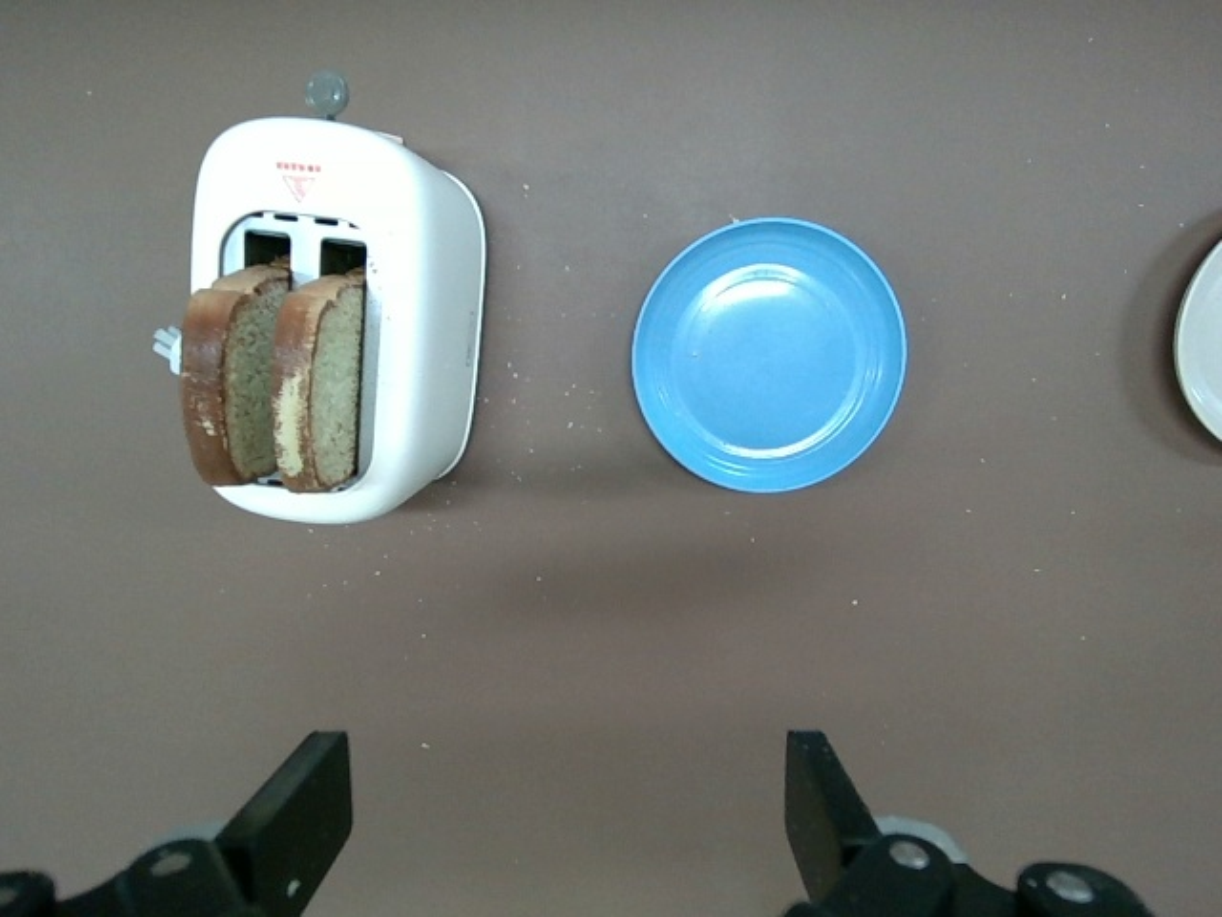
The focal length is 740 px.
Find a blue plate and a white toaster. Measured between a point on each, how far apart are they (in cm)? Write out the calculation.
Blue plate: at (768, 354), depth ≈ 55.3 cm
White toaster: at (430, 287), depth ≈ 41.1 cm
Offset across the image ≈ 21.7 cm
Depth offset = 55.3 − 41.1 = 14.2 cm
Total distance = √(offset across the image² + depth offset²) = √(21.7² + 14.2²) = 25.9 cm
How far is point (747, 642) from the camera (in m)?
0.606
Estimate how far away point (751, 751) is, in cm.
62.5
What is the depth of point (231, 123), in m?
0.533
